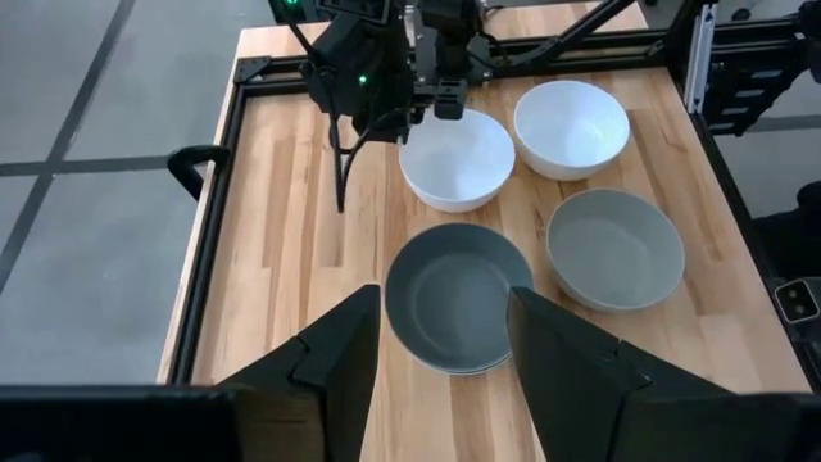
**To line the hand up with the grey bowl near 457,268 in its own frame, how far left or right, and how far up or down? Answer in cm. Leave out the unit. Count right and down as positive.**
(4.2, 15.5)

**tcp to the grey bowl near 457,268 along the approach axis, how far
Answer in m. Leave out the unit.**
0.362

